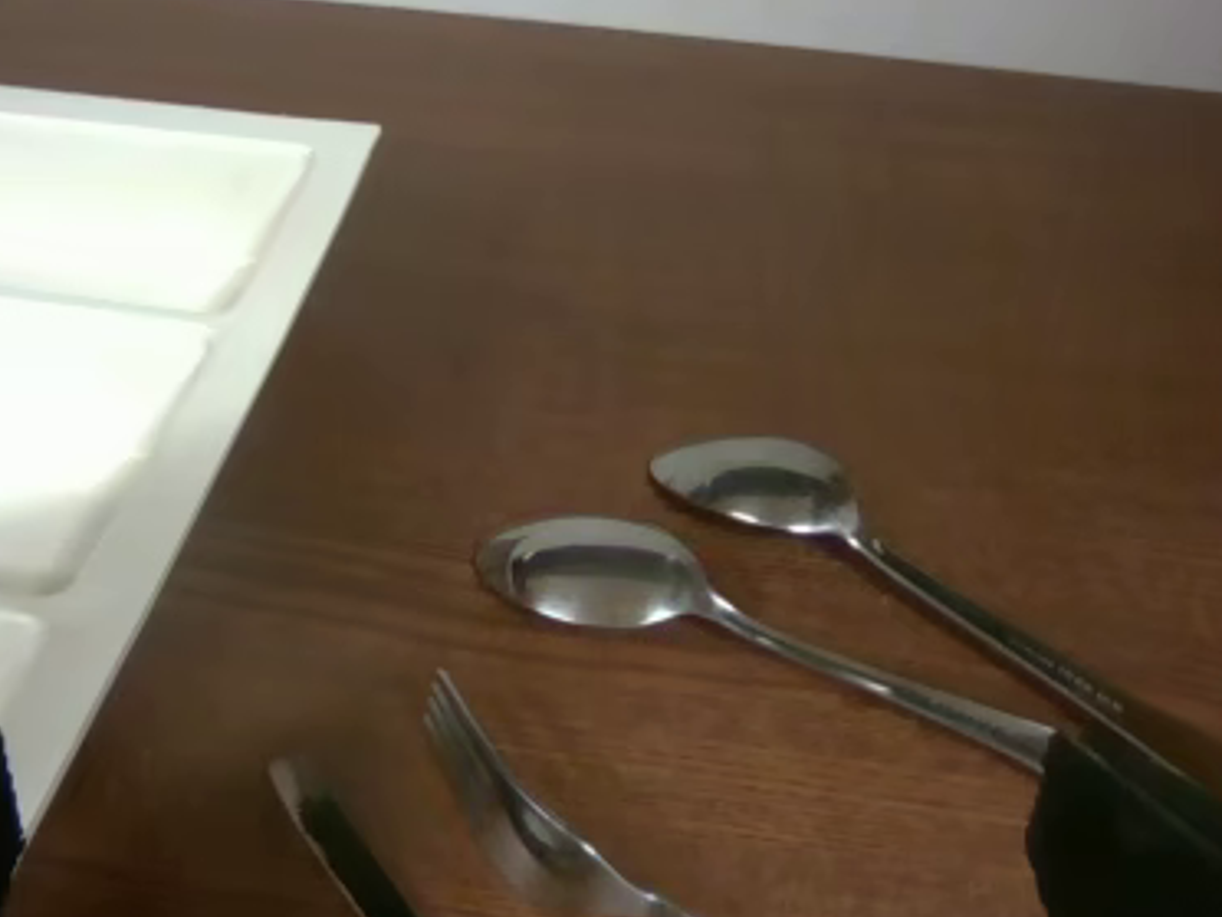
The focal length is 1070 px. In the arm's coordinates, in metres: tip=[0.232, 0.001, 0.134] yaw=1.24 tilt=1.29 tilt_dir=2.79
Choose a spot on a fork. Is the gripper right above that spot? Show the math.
Fork: pixel (563, 875)
Going straight down, the gripper lands: below the picture
Gap right in the picture ≈ 0.020 m
Gap up in the picture ≈ 0.060 m
Picture right, in the arm's axes = (cos(yaw), sin(yaw)) = (cos(1.24), sin(1.24)) = (0.325, 0.946)
Picture up, in the arm's axes = (-sin(yaw), cos(yaw)) = (-0.946, 0.325)
Move = gap right × picture right + gap up × picture up = 0.020 × (0.325, 0.946) + 0.060 × (-0.946, 0.325) = (-0.050, 0.038) m
Goal = tip + move = (0.232, 0.001) + (-0.050, 0.038) = (0.182, 0.039) m
Length of the move = √((-0.050)² + 0.038²) = 0.063 m
Lined up (within 0.02 m)? 0.063 ≥ 0.02, so no
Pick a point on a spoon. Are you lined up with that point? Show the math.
Spoon: pixel (767, 481)
Going straight down, the gripper lands: below the picture
Gap right in the picture ≈ 0.085 m
Gap up in the picture ≈ 0.180 m
Picture right, in the arm's axes = (cos(yaw), sin(yaw)) = (cos(1.24), sin(1.24)) = (0.325, 0.946)
Picture up, in the arm's axes = (-sin(yaw), cos(yaw)) = (-0.946, 0.325)
Move = gap right × picture right + gap up × picture up = 0.085 × (0.325, 0.946) + 0.180 × (-0.946, 0.325) = (-0.143, 0.139) m
Goal = tip + move = (0.232, 0.001) + (-0.143, 0.139) = (0.089, 0.140) m
Length of the move = √((-0.143)² + 0.139²) = 0.199 m
Lined up (within 0.02 m)? 0.199 ≥ 0.02, so no
